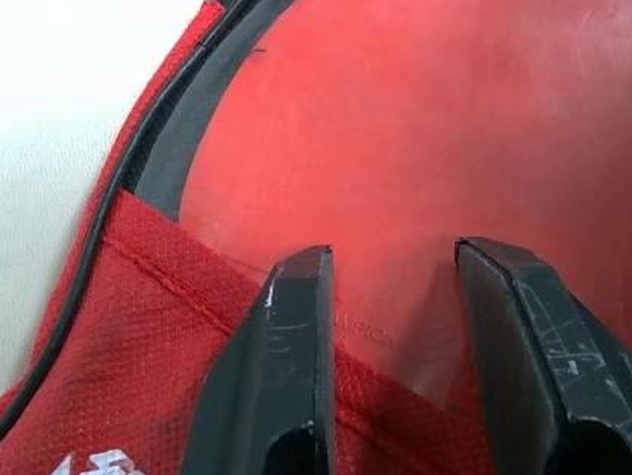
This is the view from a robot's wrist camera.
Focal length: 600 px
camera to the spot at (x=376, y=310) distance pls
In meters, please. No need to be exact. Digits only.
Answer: 0.11
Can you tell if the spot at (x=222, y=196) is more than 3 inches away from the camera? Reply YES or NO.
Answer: YES
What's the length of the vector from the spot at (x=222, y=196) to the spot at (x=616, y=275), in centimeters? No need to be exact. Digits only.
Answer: 7
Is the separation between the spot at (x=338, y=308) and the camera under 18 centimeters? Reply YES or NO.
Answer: YES
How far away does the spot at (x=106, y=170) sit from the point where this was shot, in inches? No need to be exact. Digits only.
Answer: 5
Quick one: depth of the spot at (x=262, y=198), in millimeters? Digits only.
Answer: 117
